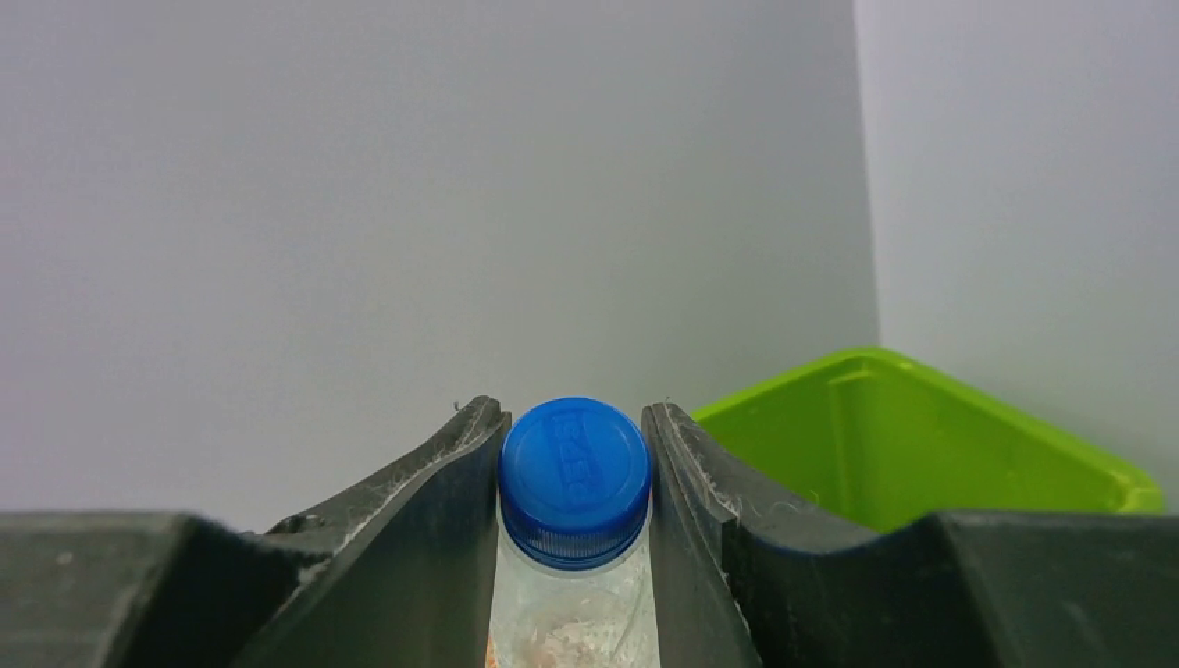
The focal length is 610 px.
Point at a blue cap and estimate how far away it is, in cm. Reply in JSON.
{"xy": [574, 459], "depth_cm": 11.2}
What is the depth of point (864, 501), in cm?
67.6
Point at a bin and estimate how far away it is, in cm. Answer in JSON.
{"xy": [865, 430], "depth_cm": 63.8}
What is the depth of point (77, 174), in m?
0.56
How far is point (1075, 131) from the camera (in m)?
0.45
